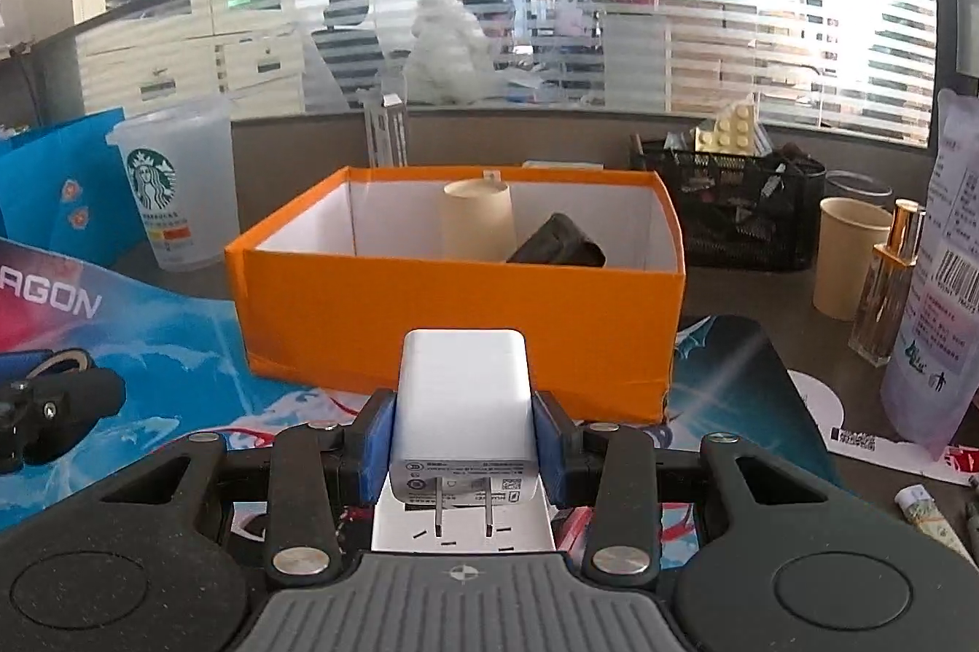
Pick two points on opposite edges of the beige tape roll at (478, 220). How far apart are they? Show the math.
Real size ~ 5.8 cm
Edges: (441, 222), (512, 214)
Size in pixels = sqrt((512 - 441)**2 + (222 - 214)**2) = 71 px
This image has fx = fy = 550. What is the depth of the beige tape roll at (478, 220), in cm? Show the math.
Depth = focal length * real size / size in pixels = 550 * 5.8 / 71 = 44.9 cm
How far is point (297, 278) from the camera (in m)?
0.326
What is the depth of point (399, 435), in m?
0.120
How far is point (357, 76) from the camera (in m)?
0.639
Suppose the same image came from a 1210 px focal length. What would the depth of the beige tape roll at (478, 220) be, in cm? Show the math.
Depth = focal length * real size / size in pixels = 1210 * 5.8 / 71 = 98.8 cm
